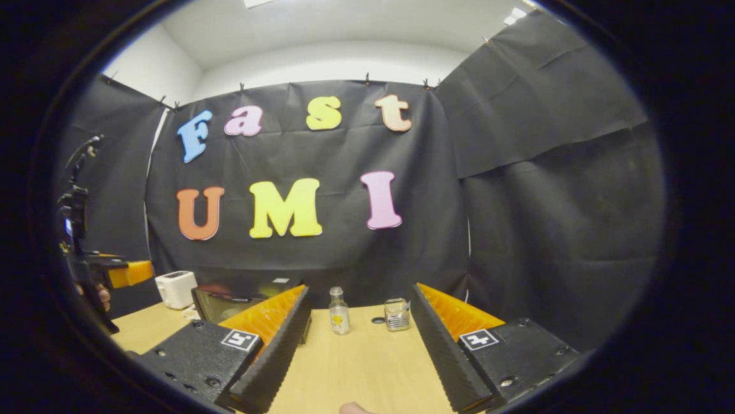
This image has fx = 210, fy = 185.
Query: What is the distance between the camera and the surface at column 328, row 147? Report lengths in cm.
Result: About 98.1 cm from the camera.
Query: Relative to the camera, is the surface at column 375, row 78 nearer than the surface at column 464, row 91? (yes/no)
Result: no
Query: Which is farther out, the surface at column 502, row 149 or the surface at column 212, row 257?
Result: Farther: the surface at column 212, row 257
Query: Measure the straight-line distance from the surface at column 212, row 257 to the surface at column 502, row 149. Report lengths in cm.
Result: Around 142.3 cm.
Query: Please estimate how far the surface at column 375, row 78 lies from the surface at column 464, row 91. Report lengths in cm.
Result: Around 59.5 cm.
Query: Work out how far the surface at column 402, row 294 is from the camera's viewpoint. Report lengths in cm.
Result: That's 89.0 cm.
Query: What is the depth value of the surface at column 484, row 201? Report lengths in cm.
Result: Around 80.4 cm.
